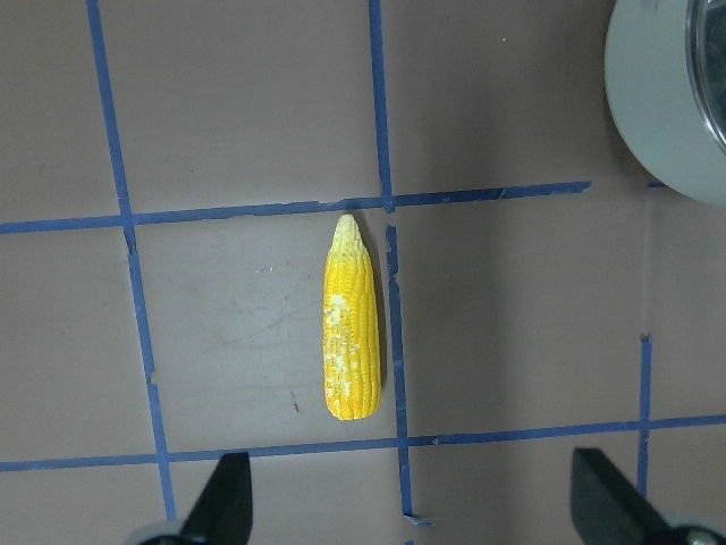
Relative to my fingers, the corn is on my left.
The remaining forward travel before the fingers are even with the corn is 30 cm.
